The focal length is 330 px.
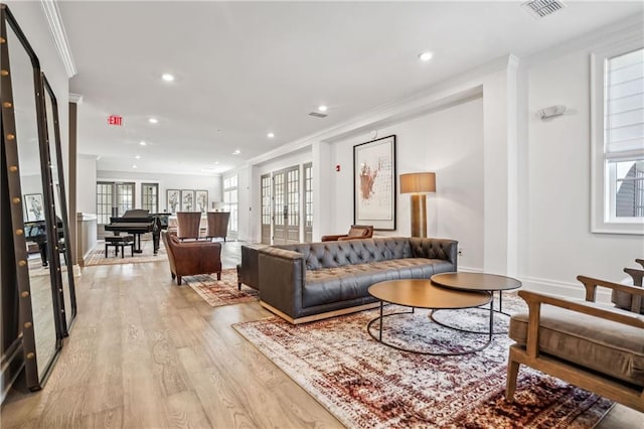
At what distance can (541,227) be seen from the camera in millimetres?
3906

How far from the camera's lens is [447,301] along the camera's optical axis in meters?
2.41

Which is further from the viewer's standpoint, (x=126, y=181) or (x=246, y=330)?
(x=126, y=181)

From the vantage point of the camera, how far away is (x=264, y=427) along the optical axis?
1.57 metres

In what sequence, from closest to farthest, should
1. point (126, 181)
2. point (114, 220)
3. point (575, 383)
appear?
point (575, 383) < point (114, 220) < point (126, 181)

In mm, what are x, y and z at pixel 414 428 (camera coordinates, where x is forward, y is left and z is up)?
(1547, -434, -1008)

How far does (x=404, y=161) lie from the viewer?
5.77 meters

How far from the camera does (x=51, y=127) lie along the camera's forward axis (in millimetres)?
3037

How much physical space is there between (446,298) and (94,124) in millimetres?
7481

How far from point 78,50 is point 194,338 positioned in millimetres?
3419

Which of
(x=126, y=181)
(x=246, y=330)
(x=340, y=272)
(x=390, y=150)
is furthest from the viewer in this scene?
(x=126, y=181)

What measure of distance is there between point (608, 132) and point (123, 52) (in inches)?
209

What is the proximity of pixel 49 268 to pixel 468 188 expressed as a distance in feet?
15.7

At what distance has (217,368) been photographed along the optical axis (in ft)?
7.13

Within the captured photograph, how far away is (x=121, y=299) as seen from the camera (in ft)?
12.8

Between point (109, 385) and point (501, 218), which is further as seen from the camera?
point (501, 218)

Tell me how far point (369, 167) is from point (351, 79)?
222 cm

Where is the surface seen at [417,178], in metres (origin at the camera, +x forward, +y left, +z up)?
(4.73, -1.37, 0.51)

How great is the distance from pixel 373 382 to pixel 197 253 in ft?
11.2

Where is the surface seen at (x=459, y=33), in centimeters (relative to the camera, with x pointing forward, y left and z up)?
(340, -142, 187)

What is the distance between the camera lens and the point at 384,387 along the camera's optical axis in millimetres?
1913

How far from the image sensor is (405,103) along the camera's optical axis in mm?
5297

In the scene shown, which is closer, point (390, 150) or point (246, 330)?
point (246, 330)
